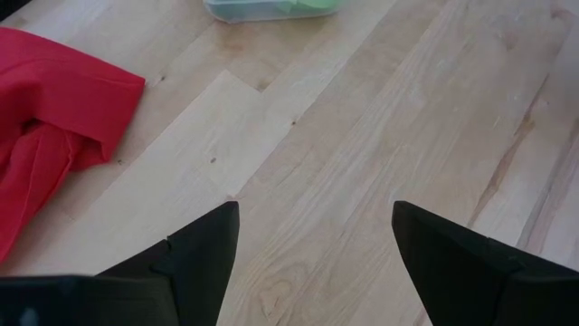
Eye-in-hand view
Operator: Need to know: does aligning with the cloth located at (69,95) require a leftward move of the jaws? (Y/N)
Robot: Y.
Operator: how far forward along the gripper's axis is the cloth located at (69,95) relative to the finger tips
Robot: Around 5.6 inches.
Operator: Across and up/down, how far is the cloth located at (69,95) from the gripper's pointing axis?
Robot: Left by 7.5 inches / up by 1.1 inches.
